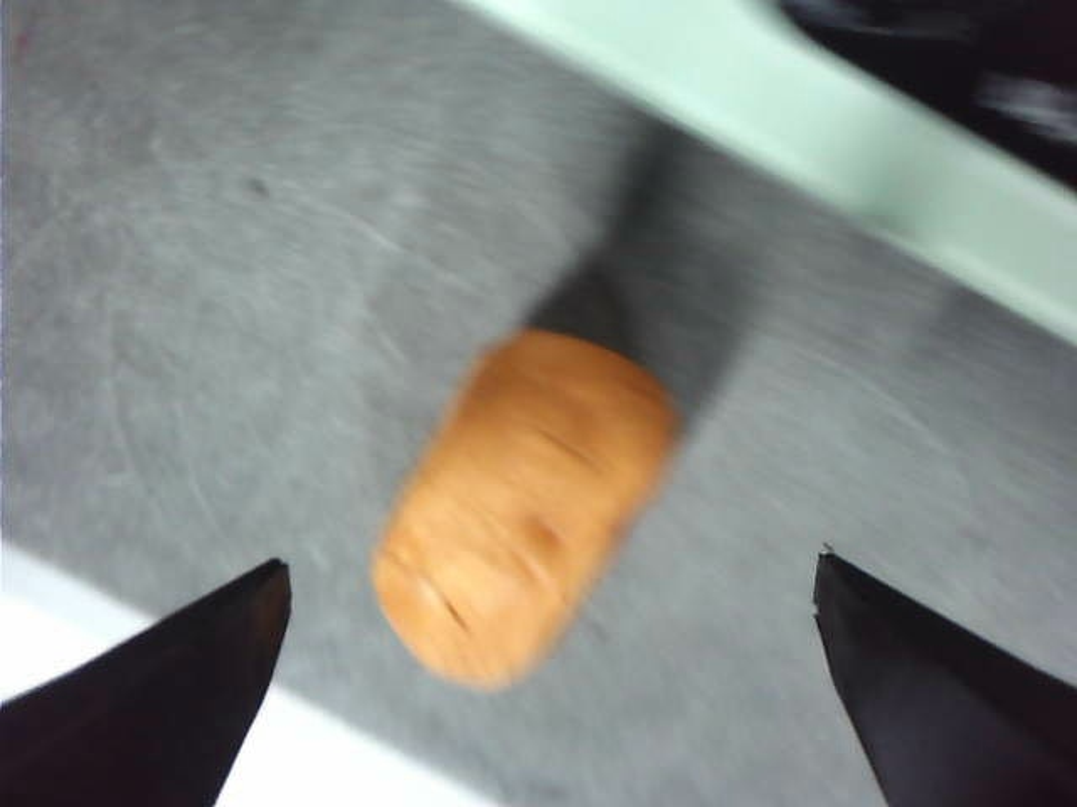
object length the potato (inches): 3
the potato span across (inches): 2
